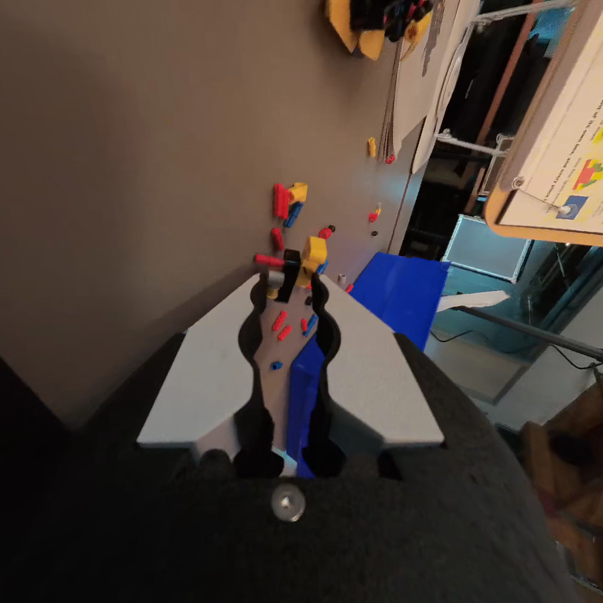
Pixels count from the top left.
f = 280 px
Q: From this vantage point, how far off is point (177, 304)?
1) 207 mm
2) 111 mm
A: 2) 111 mm
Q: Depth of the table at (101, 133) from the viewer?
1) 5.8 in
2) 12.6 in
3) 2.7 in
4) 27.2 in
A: 3) 2.7 in
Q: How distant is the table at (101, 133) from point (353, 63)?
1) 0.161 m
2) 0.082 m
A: 1) 0.161 m
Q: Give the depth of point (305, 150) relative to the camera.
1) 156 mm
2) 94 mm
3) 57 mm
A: 1) 156 mm
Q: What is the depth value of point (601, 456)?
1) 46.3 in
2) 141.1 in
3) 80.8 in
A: 2) 141.1 in
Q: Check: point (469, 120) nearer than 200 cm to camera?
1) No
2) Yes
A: 2) Yes
